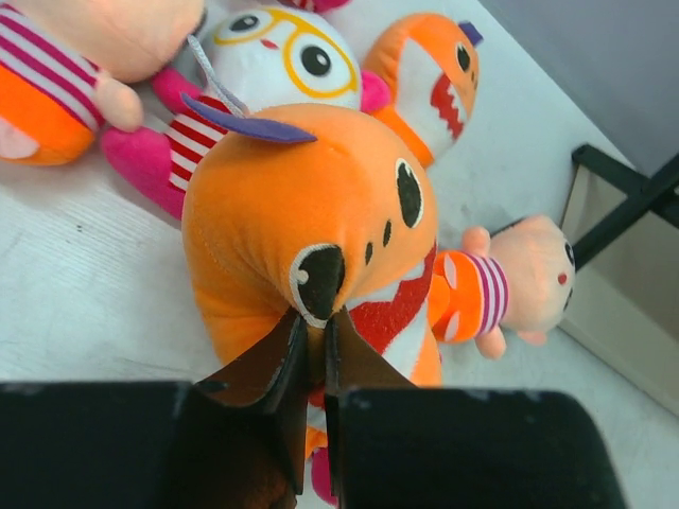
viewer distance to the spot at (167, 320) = 30.2 centimeters
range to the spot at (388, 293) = 15.6 centimeters
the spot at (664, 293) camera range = 57.1 centimeters
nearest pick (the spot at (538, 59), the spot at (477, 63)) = the spot at (477, 63)
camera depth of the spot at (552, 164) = 53.1 centimeters
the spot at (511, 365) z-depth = 45.5 centimeters
